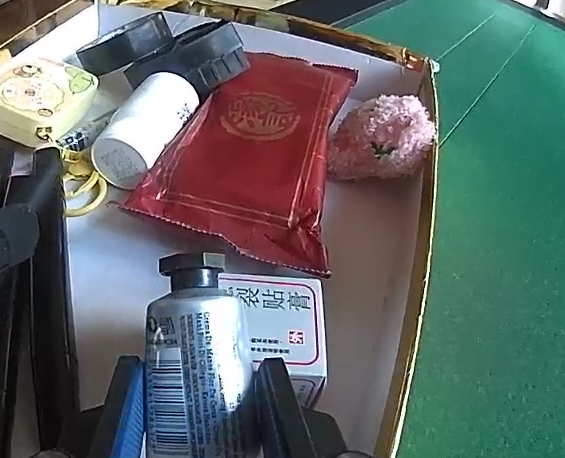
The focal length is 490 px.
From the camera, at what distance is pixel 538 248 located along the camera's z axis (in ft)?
0.77

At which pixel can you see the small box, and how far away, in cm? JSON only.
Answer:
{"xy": [278, 332], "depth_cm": 13.8}

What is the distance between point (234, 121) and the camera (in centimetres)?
22.4

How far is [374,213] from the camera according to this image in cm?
22.6

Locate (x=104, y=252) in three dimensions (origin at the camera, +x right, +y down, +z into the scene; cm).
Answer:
(-7.2, 1.0, 19.2)

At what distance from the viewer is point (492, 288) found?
0.21m

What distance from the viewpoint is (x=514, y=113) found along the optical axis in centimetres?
33.5

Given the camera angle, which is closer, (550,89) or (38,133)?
(38,133)

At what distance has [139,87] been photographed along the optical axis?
0.23 m

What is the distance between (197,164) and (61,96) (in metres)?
0.09

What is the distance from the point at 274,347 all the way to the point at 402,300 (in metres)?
0.08

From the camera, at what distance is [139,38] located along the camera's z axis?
0.25m

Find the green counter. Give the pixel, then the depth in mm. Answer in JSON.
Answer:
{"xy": [542, 148], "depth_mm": 305}

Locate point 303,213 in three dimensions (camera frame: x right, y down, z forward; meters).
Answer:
(0.008, -0.006, 0.194)

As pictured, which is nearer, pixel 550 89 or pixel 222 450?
pixel 222 450

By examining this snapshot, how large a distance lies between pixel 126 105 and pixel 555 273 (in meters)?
0.23

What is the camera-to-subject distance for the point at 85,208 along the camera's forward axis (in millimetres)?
203

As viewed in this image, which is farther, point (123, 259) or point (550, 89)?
point (550, 89)

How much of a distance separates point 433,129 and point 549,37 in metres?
0.42

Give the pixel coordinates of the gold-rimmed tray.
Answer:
(414, 260)
